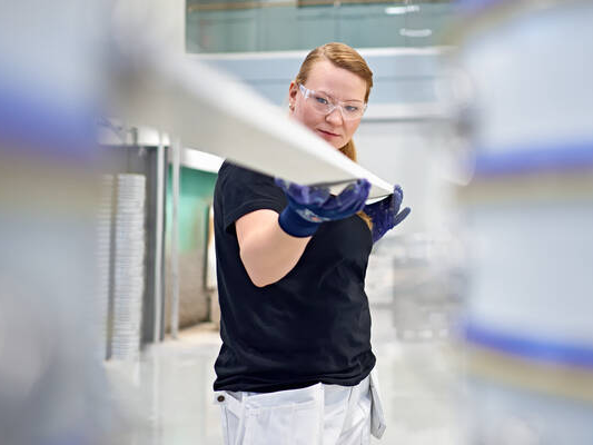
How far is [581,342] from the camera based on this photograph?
1.05 metres

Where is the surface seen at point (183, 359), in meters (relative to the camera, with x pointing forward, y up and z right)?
(5.00, -1.21, -1.00)

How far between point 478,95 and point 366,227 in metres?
0.42

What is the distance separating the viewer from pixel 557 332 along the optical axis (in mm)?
1092

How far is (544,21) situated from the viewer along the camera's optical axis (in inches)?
42.9

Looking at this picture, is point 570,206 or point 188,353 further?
point 188,353

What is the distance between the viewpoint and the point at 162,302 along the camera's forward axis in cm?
571

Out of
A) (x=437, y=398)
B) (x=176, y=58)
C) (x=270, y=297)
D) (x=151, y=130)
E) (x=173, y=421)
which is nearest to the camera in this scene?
(x=176, y=58)

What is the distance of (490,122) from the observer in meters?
1.23

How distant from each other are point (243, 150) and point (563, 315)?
0.91m

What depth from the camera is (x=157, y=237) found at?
5495 millimetres

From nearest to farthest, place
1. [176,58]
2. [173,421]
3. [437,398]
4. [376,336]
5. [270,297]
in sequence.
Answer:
[176,58], [270,297], [173,421], [437,398], [376,336]

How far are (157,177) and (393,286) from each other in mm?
2955

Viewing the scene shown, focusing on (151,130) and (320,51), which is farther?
(320,51)

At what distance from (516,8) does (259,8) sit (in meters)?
6.02

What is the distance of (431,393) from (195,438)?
185cm

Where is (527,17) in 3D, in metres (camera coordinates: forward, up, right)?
(1.12, 0.41, 0.46)

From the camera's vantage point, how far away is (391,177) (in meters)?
7.01

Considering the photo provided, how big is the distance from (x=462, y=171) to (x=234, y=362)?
0.63 meters

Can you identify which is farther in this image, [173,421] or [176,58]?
[173,421]

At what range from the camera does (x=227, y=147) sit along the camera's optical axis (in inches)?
15.5

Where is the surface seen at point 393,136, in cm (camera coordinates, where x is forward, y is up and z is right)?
(646, 99, 111)

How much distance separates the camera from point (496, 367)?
117 cm
